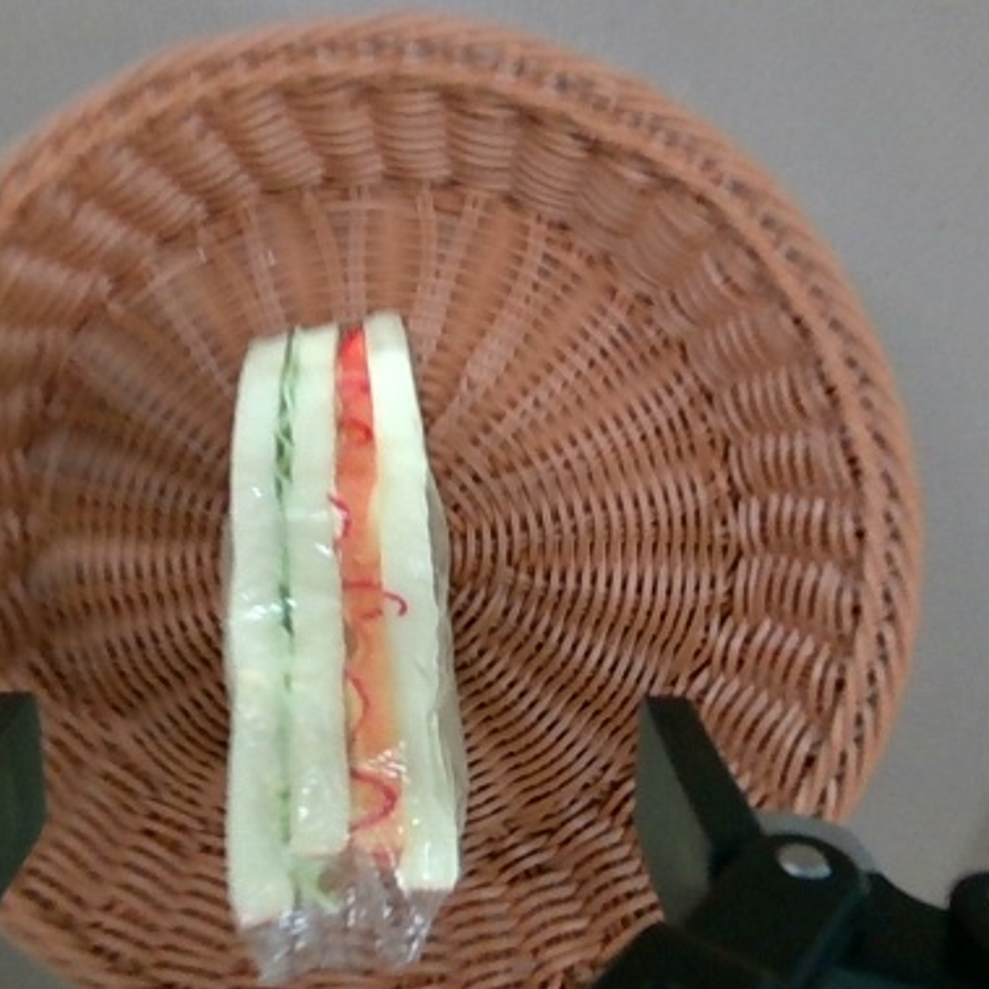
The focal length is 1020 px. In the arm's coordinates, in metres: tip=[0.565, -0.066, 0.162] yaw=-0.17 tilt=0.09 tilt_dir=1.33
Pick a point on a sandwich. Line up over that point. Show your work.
Sandwich: pixel (343, 651)
Spot straight below the gripper: (365, 595)
Gap right in the image ≈ -0.004 m
Gap up in the image ≈ -0.011 m
Image right, in the arm's axes = (cos(yaw), sin(yaw)) = (cos(-0.17), sin(-0.17)) = (0.986, -0.169)
Image up, in the arm's axes = (-sin(yaw), cos(yaw)) = (0.169, 0.986)
Move = gap right × image right + gap up × image up = -0.004 × (0.986, -0.169) + (-0.011) × (0.169, 0.986) = (-0.006, -0.010) m
New position = tip + move = (0.565, -0.066) + (-0.006, -0.010) = (0.559, -0.076) m
Distance to move = √((-0.006)² + (-0.010)²) = 0.012 m
Lined up before the move (within 0.02 m)? 0.012 < 0.02, so yes
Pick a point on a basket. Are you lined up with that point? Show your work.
Basket: pixel (677, 272)
Spot straight below the gripper: (365, 595)
Gap right in the image ≈ 0.088 m
Gap up in the image ≈ 0.075 m
Image right, in the arm's axes = (cos(yaw), sin(yaw)) = (cos(-0.17), sin(-0.17)) = (0.986, -0.169)
Image up, in the arm's axes = (-sin(yaw), cos(yaw)) = (0.169, 0.986)
Move = gap right × image right + gap up × image up = 0.088 × (0.986, -0.169) + 0.075 × (0.169, 0.986) = (0.099, 0.059) m
New position = tip + move = (0.565, -0.066) + (0.099, 0.059) = (0.664, -0.007) m
Distance to move = √(0.099² + 0.059²) = 0.115 m
Lined up (within 0.02 m)? 0.115 ≥ 0.02, so no
